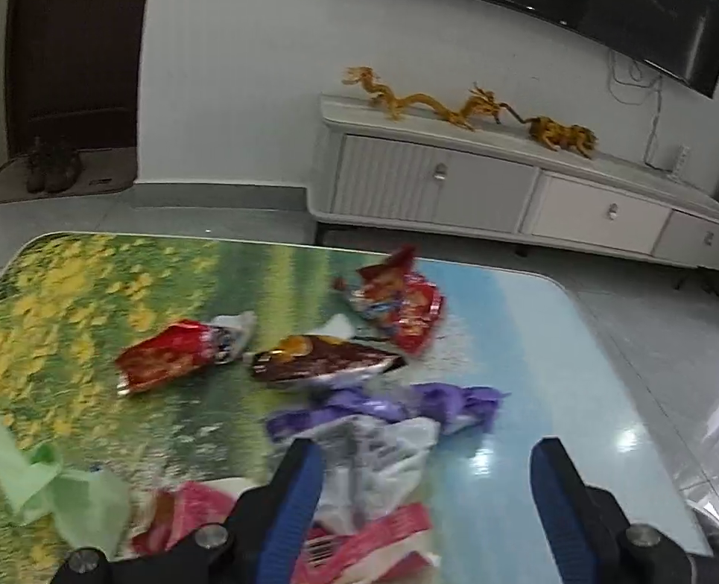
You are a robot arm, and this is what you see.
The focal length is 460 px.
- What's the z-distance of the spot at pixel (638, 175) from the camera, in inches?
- About 55.6 in.
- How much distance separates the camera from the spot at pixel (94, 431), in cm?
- About 24.1 cm.
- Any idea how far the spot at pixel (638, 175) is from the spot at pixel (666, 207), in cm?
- About 15.8 cm.
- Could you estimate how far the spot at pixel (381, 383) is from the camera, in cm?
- About 27.7 cm.
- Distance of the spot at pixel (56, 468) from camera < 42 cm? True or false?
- True.
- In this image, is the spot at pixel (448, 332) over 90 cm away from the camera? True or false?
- False.
